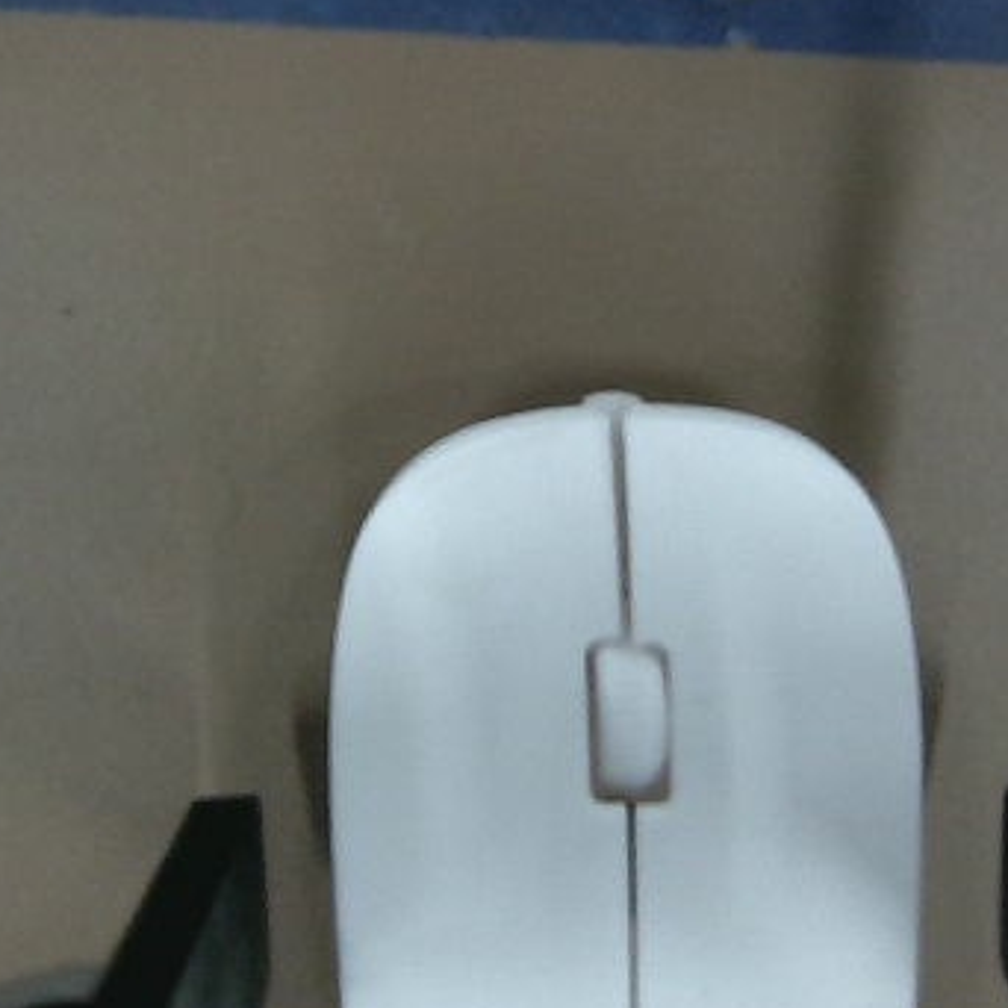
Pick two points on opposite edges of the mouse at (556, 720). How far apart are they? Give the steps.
True size: about 5.6 cm
Endpoints: (331, 720), (921, 720)
Size in the image = 921 - 331 = 590 px
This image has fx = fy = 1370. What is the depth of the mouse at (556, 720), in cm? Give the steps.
Depth = focal length * true size / size in the image = 1370 * 5.6 / 590 = 13.0 cm
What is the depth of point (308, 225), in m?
0.137
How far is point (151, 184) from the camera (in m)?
0.135
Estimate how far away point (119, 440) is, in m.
0.143
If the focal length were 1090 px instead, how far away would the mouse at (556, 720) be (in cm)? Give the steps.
Depth = focal length * true size / size in the image = 1090 * 5.6 / 590 = 10.3 cm
